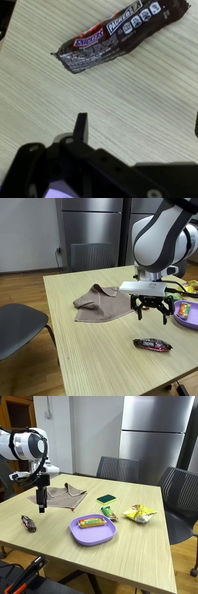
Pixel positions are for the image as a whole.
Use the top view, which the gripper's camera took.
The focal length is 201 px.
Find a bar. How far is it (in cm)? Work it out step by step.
Pixel: (119, 33)
Edge pixels: (112, 16), (132, 50)
Size in pixels = √((132 − 112)² + (50 − 16)²) = 39 px
Actual size ≈ 3.6 cm
Distance from the camera = focal length × actual size / size in pixels = 201 × 3.6 / 39 = 18.6 cm
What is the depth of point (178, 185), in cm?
8.1
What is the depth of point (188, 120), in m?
0.209
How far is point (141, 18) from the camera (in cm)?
16.0
